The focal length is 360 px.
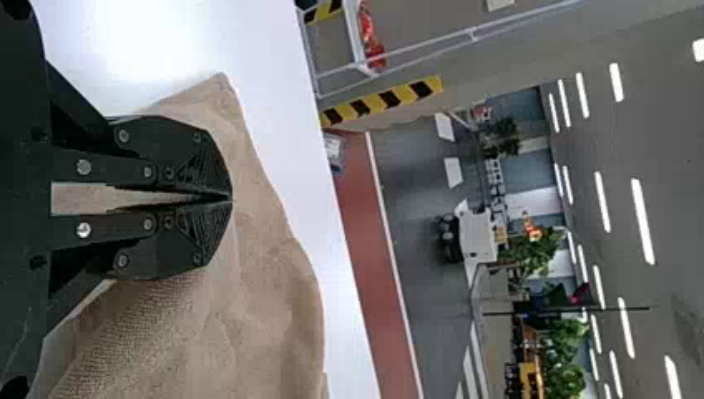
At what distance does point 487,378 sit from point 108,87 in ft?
23.050

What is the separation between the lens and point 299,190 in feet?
1.562

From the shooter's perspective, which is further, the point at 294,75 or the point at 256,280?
the point at 294,75

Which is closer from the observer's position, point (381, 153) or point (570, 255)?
point (381, 153)

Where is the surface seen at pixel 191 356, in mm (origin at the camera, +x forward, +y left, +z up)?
(274, 123, -122)

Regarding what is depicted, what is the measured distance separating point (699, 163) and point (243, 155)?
15.146ft

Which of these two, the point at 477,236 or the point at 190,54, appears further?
the point at 477,236

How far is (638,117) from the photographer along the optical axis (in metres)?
4.689

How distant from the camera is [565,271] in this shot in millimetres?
10258

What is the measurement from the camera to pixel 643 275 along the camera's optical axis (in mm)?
5647

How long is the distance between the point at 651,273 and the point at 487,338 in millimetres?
2814

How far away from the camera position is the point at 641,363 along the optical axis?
6351mm

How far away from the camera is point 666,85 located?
12.440 ft

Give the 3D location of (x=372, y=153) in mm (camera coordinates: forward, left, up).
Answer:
(3198, -182, 391)

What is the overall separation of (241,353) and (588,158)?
362.23 inches

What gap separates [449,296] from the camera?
190.56 inches

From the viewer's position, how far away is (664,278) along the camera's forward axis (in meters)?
4.829

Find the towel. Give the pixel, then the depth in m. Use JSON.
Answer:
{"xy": [264, 273], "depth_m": 0.375}
